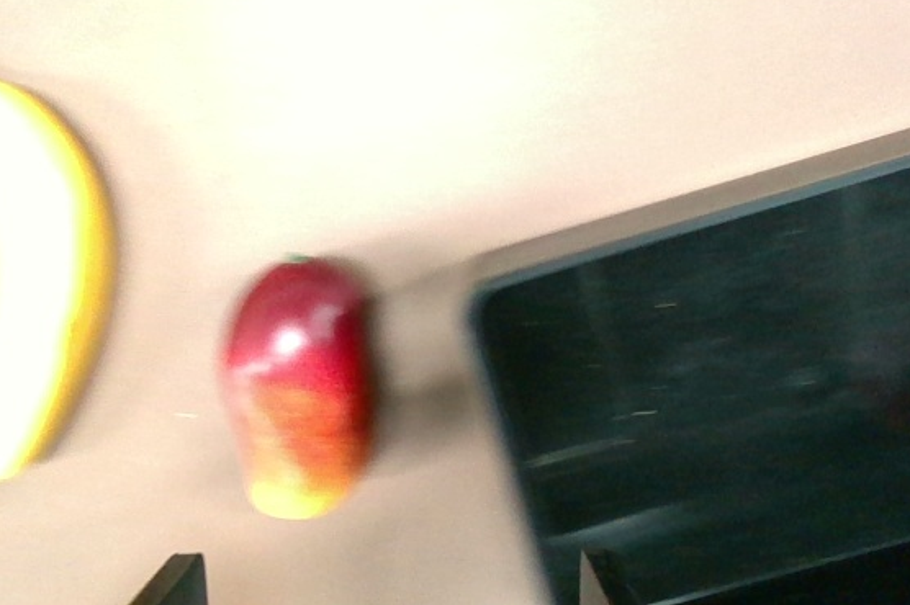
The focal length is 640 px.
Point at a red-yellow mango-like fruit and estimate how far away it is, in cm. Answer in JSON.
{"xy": [298, 386], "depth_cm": 25.9}
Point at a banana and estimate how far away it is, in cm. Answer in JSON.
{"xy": [31, 254], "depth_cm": 27.3}
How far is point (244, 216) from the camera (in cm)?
29.4
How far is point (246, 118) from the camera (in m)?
0.282
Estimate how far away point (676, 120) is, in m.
0.289
